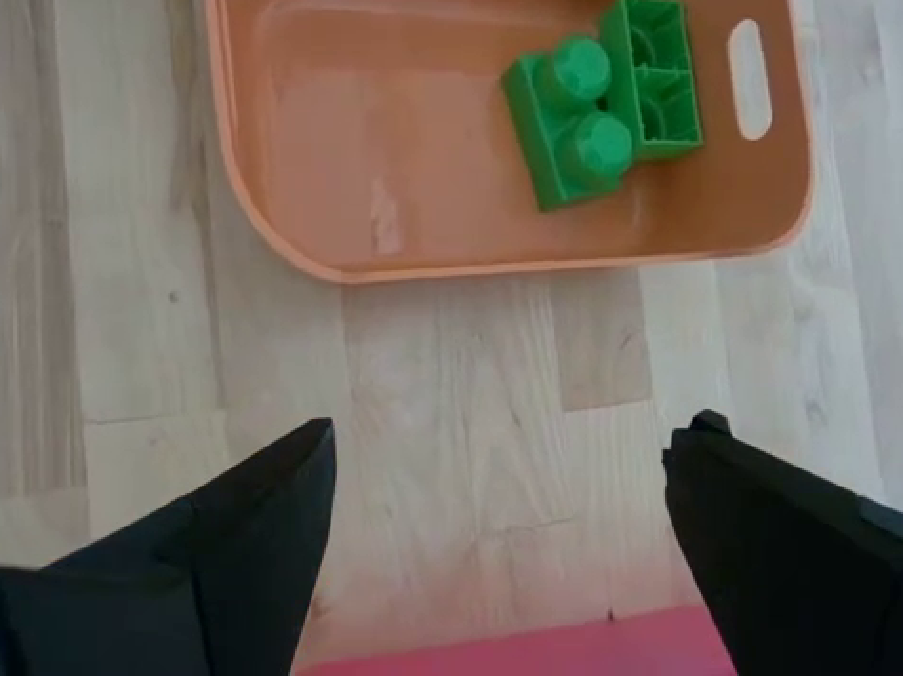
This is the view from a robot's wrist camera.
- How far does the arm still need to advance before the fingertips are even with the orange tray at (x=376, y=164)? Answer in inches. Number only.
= 6.3
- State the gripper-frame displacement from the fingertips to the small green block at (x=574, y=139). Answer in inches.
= 1.7 to the right, 1.7 up and 6.2 forward
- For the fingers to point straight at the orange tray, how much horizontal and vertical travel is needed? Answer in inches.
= 1.3 to the left and 1.3 up
